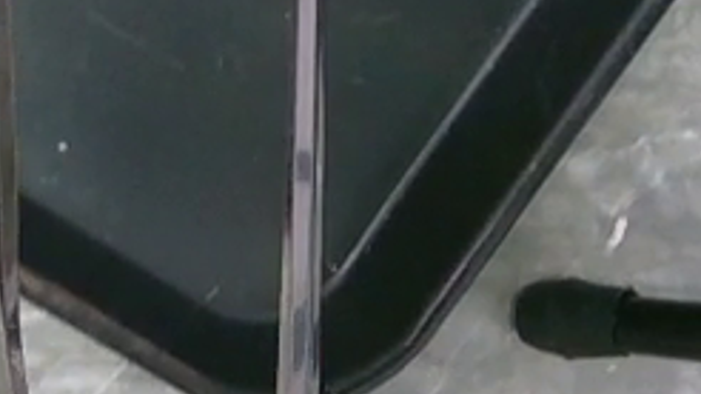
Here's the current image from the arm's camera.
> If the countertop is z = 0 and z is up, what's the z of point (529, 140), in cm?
2.1 centimetres
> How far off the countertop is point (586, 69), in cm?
2.3 centimetres
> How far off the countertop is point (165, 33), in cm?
0.0 centimetres
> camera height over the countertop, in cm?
23.6 centimetres
